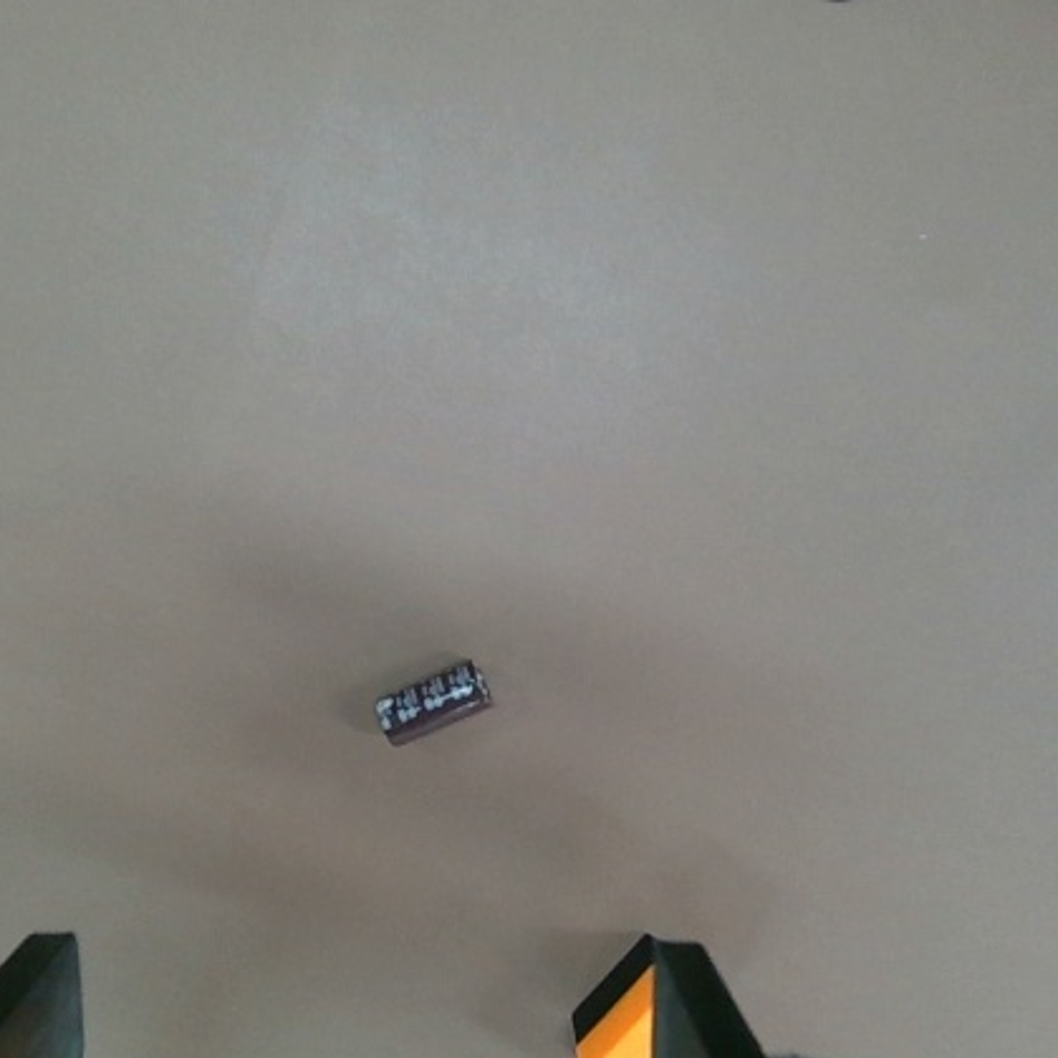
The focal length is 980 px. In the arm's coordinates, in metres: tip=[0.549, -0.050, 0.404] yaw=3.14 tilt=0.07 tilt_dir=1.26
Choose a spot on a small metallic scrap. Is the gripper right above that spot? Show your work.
Small metallic scrap: pixel (448, 695)
Spot straight below the gripper: (430, 584)
Gap right in the image ≈ 0.010 m
Gap up in the image ≈ -0.059 m
Image right, in the arm's axes = (cos(yaw), sin(yaw)) = (cos(3.14), sin(3.14)) = (-1.000, 0.002)
Image up, in the arm's axes = (-sin(yaw), cos(yaw)) = (-0.002, -1.000)
Move = gap right × image right + gap up × image up = 0.010 × (-1.000, 0.002) + (-0.059) × (-0.002, -1.000) = (-0.010, 0.059) m
Goal = tip + move = (0.549, -0.050) + (-0.010, 0.059) = (0.539, 0.009) m
Length of the move = √((-0.010)² + 0.059²) = 0.060 m
Lined up (within 0.02 m)? 0.060 ≥ 0.02, so no
